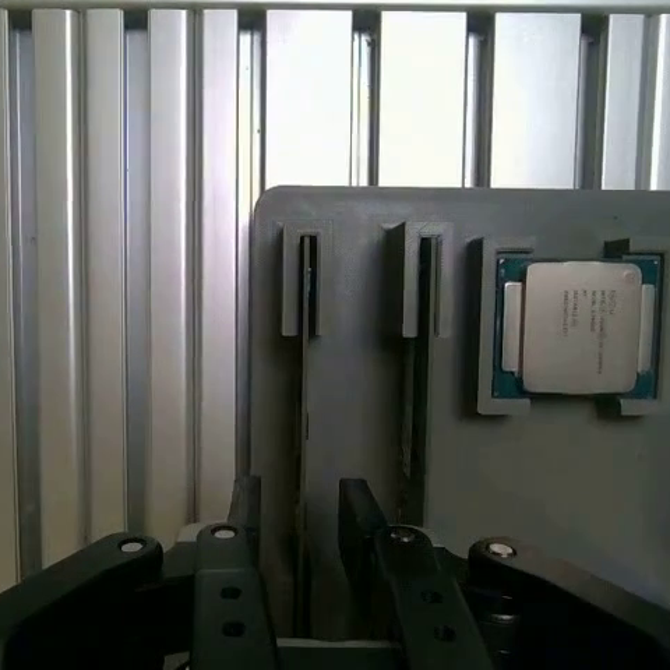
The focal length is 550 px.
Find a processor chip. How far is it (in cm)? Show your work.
Position in the image: (579, 303)
Edge pixels: (580, 394), (583, 261)
Size in the image = √((583 − 580)² + (394 − 261)²) = 133 px
Physical size ≈ 4.2 cm
Distance from the camera = focal length × physical size ÷ size in the image = 550 × 4.2 ÷ 133 = 17.4 cm
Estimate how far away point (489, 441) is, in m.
0.189
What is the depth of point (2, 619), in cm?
8.0
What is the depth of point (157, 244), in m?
0.194
